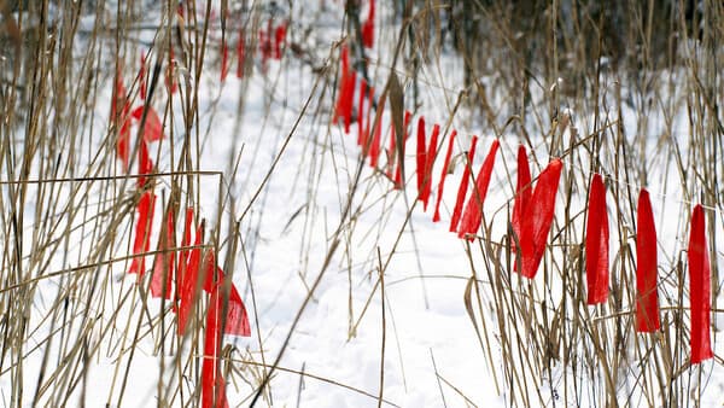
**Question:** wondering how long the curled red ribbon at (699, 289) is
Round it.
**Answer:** It measures roughly 0.3 meters.

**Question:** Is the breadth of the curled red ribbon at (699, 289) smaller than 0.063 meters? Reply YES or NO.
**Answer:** YES

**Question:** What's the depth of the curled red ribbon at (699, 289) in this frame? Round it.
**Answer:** It's about 2.7 meters away.

